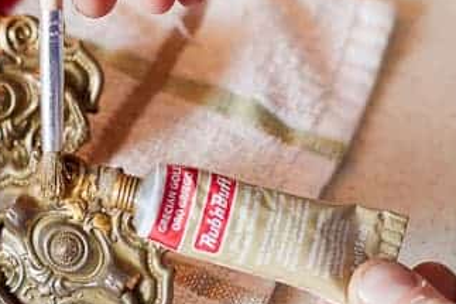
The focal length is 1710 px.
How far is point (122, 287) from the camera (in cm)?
51.4
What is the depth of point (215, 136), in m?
0.58
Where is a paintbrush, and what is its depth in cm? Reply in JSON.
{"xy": [52, 38], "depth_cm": 50.5}
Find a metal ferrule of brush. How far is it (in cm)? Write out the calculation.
Location: (51, 81)
Opposite edges: (51, 152), (52, 10)
Size in pixels = √((52 − 51)² + (152 − 10)²) = 142 px
True size ≈ 4.2 cm
Depth = focal length × true size / size in pixels = 1710 × 4.2 / 142 = 50.6 cm
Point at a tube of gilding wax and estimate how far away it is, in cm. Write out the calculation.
Location: (257, 228)
Opposite edges: (110, 194), (396, 256)
Size in pixels = √((396 − 110)² + (256 − 194)²) = 293 px
True size ≈ 8.1 cm
Depth = focal length × true size / size in pixels = 1710 × 8.1 / 293 = 47.3 cm
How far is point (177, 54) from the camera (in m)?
0.61
